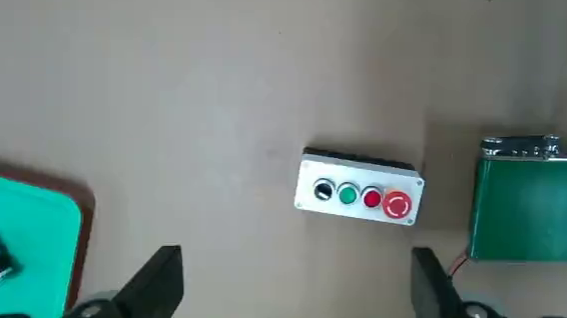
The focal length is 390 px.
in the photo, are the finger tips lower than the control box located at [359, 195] Yes.
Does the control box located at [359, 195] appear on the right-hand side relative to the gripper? yes
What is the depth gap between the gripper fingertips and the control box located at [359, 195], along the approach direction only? About 36 cm, forward only.
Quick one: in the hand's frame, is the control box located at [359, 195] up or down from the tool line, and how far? Move 9 cm down.
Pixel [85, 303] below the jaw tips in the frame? Yes.
